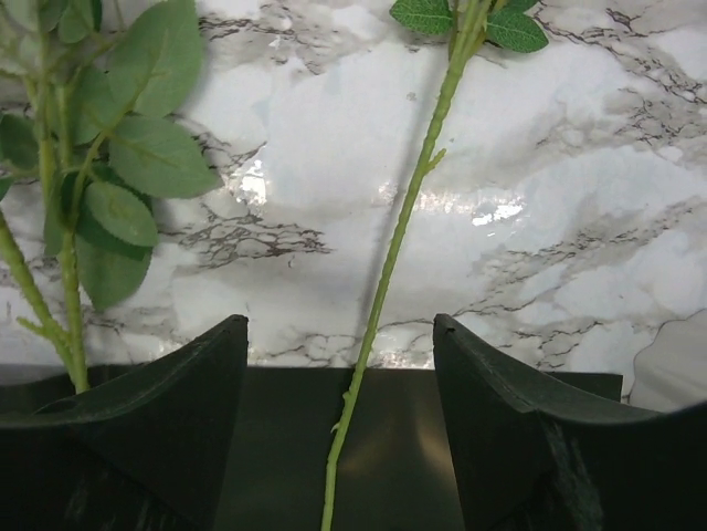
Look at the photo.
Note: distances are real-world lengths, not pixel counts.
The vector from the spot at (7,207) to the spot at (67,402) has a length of 16 cm.
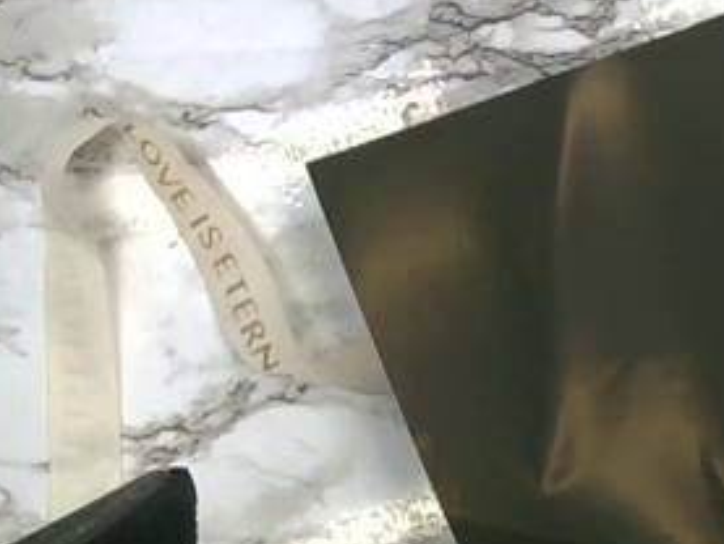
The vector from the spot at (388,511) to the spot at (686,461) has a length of 11 cm.
